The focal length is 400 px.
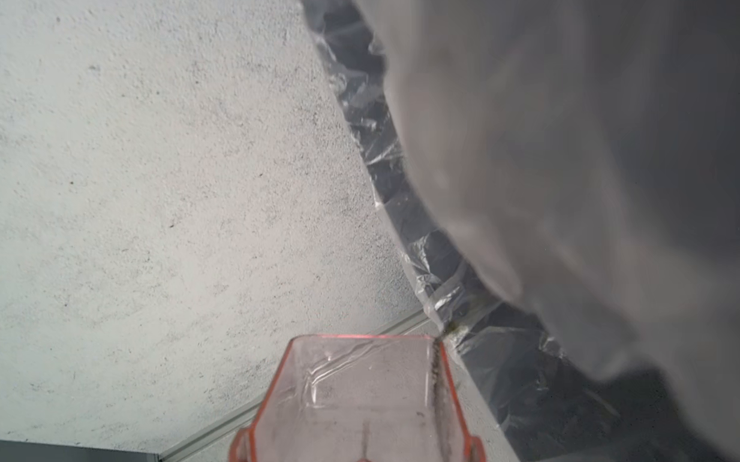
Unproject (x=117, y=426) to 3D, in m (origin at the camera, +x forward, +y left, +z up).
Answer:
(0.687, 0.443, -0.319)

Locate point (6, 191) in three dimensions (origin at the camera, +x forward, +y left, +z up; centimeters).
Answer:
(33.0, 30.2, 3.1)

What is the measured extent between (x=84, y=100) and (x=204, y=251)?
0.683 ft

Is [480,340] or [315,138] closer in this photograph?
[480,340]

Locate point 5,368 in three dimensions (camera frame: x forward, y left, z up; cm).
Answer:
(47.2, 44.0, -15.5)

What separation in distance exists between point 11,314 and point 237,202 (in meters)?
0.26

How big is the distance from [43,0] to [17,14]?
1.8cm

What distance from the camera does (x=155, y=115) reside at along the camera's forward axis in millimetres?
340

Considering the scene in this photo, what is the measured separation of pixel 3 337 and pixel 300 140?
15.30 inches

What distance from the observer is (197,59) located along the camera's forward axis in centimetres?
32.4

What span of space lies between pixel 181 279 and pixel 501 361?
1.387 feet

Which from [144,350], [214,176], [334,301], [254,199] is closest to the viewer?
[214,176]

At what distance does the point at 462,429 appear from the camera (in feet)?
0.32

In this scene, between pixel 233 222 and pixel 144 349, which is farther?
pixel 144 349

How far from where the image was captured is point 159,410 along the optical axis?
706mm

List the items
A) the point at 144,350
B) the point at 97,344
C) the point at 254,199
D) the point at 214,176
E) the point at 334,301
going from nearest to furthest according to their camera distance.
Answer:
the point at 214,176 < the point at 254,199 < the point at 97,344 < the point at 144,350 < the point at 334,301

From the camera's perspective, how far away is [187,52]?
0.32 meters

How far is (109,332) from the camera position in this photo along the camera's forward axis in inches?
20.00

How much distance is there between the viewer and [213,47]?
1.058ft

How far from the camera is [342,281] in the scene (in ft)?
2.19

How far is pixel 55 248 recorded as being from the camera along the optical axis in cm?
38.7

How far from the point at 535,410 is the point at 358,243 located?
1.420 feet

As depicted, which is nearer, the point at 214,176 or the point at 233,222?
the point at 214,176
